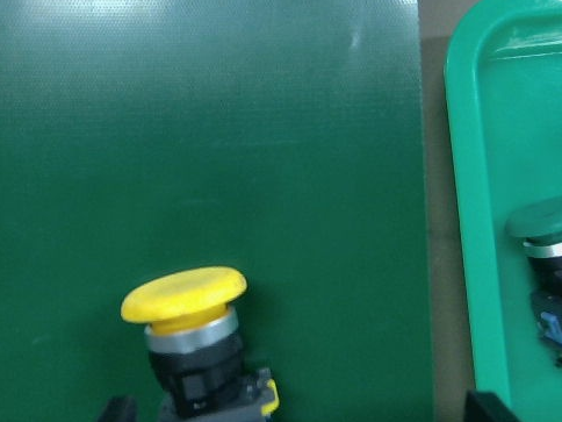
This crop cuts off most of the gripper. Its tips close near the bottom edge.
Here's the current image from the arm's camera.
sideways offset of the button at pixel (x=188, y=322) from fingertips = 32mm to the left.
